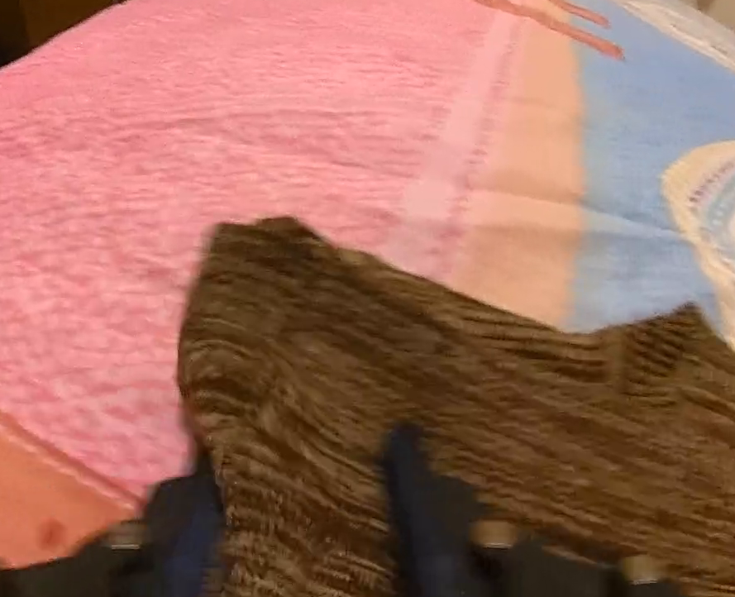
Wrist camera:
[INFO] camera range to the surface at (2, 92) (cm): 17.1
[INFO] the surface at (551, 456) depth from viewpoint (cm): 11.1
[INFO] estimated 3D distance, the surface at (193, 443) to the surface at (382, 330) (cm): 5.2
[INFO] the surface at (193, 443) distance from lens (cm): 9.6
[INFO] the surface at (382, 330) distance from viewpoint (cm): 12.2
